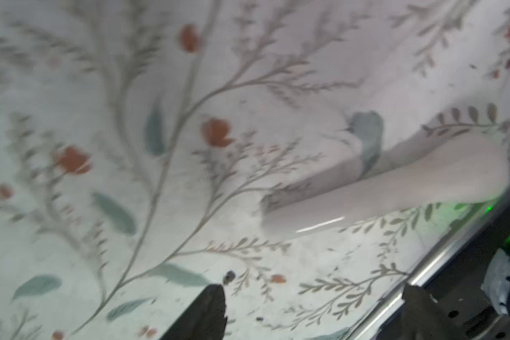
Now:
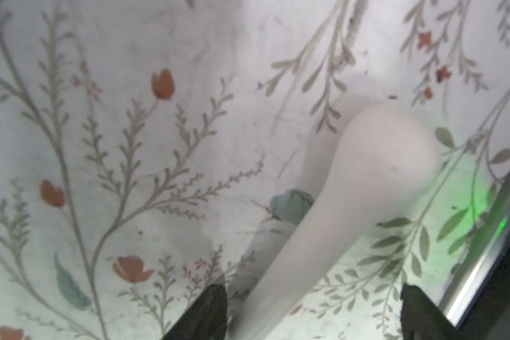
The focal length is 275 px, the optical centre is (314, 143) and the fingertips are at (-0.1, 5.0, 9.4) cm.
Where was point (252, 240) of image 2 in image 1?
[323, 143]
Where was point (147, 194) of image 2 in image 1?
[265, 70]
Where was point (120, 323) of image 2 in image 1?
[179, 181]
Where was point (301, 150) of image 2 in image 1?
[395, 82]
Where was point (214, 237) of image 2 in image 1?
[297, 128]
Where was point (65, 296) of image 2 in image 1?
[146, 137]
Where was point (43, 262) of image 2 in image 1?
[145, 97]
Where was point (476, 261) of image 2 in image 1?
[470, 220]
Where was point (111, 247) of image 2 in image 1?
[211, 106]
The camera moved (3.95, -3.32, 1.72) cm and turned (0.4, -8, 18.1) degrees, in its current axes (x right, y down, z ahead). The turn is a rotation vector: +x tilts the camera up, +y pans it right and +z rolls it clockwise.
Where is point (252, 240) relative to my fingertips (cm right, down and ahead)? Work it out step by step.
Match in image 1: (323, 143)
Lens distortion: small
Without the rotation = (323, 143) rotated by (-0.4, 8, -18.1) degrees = (361, 136)
Parallax in x = 361 - 252 = 109 px
Pixels from centre = 361 - 314 = 47 px
Depth = (focal length × move right - pixels from centre × move ahead) / parallax = (275 × 3.95 - 47 × 1.72) / 109 = (1086.25 - 80.84) / 109 = 1005.41 / 109 = 9.2 cm
Right of the camera ≈ -2.1 cm
Down from the camera ≈ 3.0 cm
Offset = (right, down, depth) - fingertips = (-2.1, 3.0, 9.2) - (-0.1, 5.0, 9.4) = (-2.0, -2.0, -0.2) cm
Between the fingers? no
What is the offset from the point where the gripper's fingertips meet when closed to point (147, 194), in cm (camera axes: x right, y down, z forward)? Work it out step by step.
Match in image 1: (265, 70)
Lens distortion: small
Without the rotation = (265, 70) rotated by (-0.4, 8, -18.1) degrees = (284, 86)
Parallax in x = 284 - 147 = 137 px
Pixels from centre = 284 - 314 = -30 px
Depth = (focal length × move right - pixels from centre × move ahead) / parallax = (275 × 3.95 - (-30) × 1.72) / 137 = (1086.25 - (-51.6)) / 137 = 1137.85 / 137 = 8.3 cm
Right of the camera ≈ -5.1 cm
Down from the camera ≈ 1.4 cm
Offset = (right, down, depth) - fingertips = (-5.1, 1.4, 8.3) - (-0.1, 5.0, 9.4) = (-5.0, -3.6, -1.1) cm
Between the fingers? no
